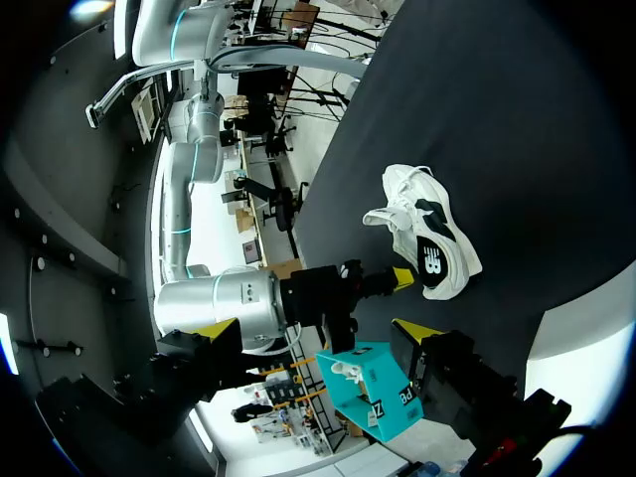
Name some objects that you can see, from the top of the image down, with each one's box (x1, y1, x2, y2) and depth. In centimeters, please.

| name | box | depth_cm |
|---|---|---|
| black office chair | [250, 115, 297, 158] | 326.2 |
| white sneaker | [363, 165, 482, 300] | 33.1 |
| black office chair | [234, 177, 309, 232] | 256.5 |
| black monitor | [221, 190, 246, 204] | 336.5 |
| cardboard box | [236, 209, 254, 233] | 327.1 |
| cardboard box | [262, 259, 303, 279] | 261.6 |

